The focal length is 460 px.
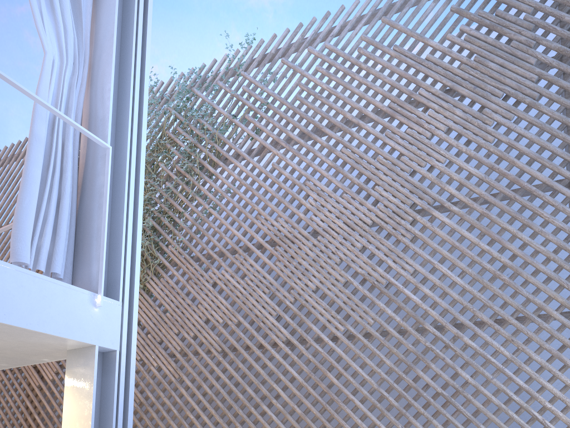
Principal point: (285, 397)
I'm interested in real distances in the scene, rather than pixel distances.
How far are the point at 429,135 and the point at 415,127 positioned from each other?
4.6 inches

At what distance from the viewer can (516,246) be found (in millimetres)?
3618

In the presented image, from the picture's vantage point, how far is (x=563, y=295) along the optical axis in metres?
3.42

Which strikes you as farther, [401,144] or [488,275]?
[488,275]

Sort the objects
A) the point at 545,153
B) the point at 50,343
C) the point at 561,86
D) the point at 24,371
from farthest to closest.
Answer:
the point at 24,371 → the point at 545,153 → the point at 561,86 → the point at 50,343

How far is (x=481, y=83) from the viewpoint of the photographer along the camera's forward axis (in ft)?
9.20

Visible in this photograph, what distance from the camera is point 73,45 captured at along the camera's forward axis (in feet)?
5.10

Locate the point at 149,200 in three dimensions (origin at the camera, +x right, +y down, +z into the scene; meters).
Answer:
(-1.14, -1.67, 3.86)

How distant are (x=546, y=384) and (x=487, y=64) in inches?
78.7

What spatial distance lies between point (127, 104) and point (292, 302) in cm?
173

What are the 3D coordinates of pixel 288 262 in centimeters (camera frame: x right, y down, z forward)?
(3, -96, 324)

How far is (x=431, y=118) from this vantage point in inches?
115

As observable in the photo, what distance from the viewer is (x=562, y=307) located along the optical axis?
2.54 m

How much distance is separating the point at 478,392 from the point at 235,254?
212 centimetres

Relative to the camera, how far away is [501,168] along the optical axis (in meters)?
2.70

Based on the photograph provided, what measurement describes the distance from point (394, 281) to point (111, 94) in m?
1.88

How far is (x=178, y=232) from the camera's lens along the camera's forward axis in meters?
3.69

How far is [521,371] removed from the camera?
259 centimetres

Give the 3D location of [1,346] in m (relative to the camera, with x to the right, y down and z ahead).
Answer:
(-0.91, -0.16, 1.47)

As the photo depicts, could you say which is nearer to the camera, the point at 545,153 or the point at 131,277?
the point at 131,277

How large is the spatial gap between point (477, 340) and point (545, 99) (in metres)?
1.97

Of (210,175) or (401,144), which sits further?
(210,175)

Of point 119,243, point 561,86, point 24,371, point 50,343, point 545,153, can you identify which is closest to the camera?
point 50,343
